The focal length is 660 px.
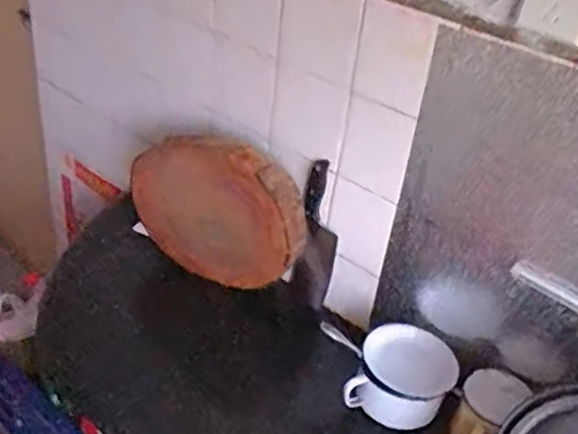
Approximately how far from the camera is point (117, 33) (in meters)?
1.668

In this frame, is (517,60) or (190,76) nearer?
(517,60)

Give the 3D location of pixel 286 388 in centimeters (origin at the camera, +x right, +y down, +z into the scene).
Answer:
(-0.5, 31.5, 121.0)

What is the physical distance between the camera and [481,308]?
3.279 feet

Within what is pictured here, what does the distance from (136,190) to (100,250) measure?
0.498 feet

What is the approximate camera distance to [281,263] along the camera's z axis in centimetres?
117.7

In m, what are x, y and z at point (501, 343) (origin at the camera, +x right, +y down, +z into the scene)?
(0.322, 0.191, 0.997)

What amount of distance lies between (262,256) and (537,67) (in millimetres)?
576

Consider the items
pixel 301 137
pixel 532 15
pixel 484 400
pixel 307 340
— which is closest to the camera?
pixel 532 15

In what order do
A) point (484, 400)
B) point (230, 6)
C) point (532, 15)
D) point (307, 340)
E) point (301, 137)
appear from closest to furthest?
point (532, 15) → point (484, 400) → point (301, 137) → point (307, 340) → point (230, 6)

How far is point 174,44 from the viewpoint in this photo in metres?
1.708

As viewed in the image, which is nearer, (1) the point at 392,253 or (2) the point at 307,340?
(1) the point at 392,253

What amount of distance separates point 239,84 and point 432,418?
113.7 cm

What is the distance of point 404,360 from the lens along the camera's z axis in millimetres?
983

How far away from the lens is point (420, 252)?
1.025m

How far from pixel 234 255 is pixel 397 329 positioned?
1.143 ft

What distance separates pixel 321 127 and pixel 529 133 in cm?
33.0

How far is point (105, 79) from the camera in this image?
1.705 meters

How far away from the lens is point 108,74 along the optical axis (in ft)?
5.580

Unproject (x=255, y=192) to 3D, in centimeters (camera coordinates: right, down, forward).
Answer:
(-5.6, -4.0, 109.8)

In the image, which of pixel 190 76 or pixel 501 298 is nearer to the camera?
pixel 501 298

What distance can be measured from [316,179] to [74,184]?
904mm

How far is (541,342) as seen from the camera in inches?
36.91
